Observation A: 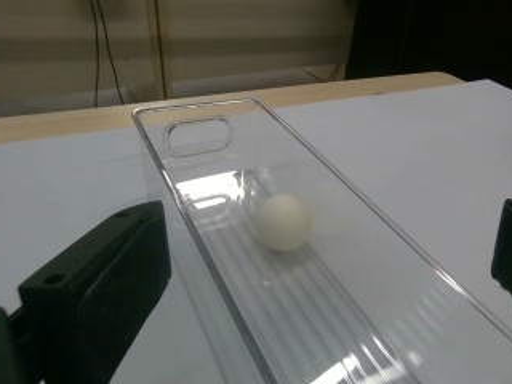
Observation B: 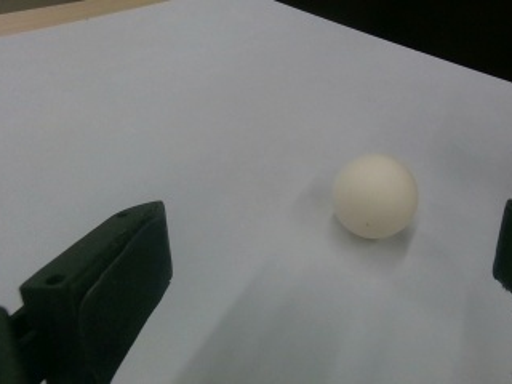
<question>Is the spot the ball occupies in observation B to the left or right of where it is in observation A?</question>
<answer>right</answer>
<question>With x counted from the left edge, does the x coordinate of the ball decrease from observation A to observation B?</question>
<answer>no</answer>
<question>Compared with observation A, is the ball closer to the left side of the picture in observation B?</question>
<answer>no</answer>
